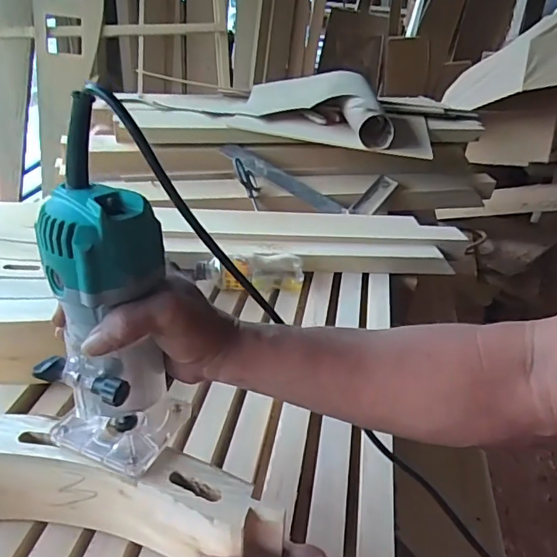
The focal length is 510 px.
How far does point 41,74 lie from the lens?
1725 mm

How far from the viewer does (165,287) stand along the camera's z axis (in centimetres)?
37.1

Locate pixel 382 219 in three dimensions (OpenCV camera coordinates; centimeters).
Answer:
(19.5, -11.1, 95.4)

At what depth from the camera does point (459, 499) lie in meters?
0.617

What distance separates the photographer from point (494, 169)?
1.665 metres

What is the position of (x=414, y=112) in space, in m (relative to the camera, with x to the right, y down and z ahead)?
(0.328, -0.401, 1.233)

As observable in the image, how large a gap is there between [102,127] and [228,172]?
32.1cm

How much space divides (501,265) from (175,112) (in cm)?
113.9

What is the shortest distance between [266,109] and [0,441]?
0.906m

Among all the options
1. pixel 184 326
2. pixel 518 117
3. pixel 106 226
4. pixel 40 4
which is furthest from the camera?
pixel 40 4

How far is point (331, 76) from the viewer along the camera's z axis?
3.860 ft

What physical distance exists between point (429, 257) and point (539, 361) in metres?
0.537

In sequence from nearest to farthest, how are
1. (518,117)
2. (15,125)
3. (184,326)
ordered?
(184,326), (518,117), (15,125)

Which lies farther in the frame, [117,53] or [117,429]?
[117,53]

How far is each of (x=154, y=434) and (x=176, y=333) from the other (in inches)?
4.56

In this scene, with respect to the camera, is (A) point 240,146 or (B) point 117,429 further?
(A) point 240,146

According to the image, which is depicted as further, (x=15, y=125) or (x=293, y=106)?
(x=15, y=125)

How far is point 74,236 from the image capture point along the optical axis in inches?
12.55

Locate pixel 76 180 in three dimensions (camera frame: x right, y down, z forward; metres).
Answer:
(-0.138, -0.067, 0.348)

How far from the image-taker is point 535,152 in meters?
1.619

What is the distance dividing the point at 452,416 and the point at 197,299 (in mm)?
204

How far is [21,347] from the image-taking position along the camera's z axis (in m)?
0.567

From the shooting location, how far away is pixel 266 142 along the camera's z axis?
3.571 ft
